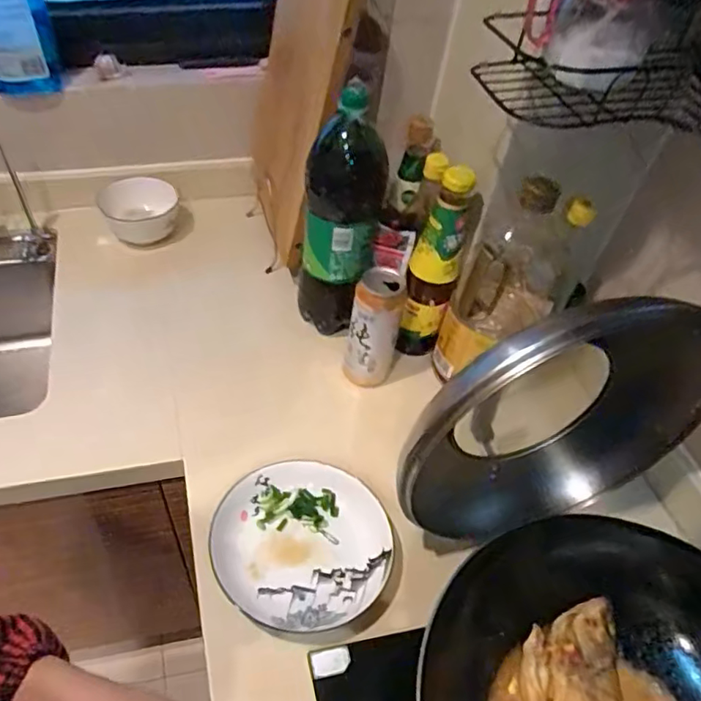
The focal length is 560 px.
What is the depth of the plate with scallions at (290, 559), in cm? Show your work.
Endpoints: (208, 548), (394, 548)
Actual size ≈ 21.3 cm
Size in pixels = 394 - 208 = 186 px
Depth = focal length · actual size / size in pixels = 560 · 21.3 / 186 = 64.1 cm
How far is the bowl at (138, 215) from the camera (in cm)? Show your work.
Endpoints: (97, 205), (179, 205)
Actual size ≈ 13.5 cm
Size in pixels = 179 - 97 = 82 px
Depth = focal length · actual size / size in pixels = 560 · 13.5 / 82 = 92.2 cm
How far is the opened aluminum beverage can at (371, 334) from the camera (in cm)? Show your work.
Endpoints: (384, 268), (362, 387)
Actual size ≈ 16.3 cm
Size in pixels = √((384 - 362)² + (387 - 268)²) = 121 px
Depth = focal length · actual size / size in pixels = 560 · 16.3 / 121 = 75.4 cm
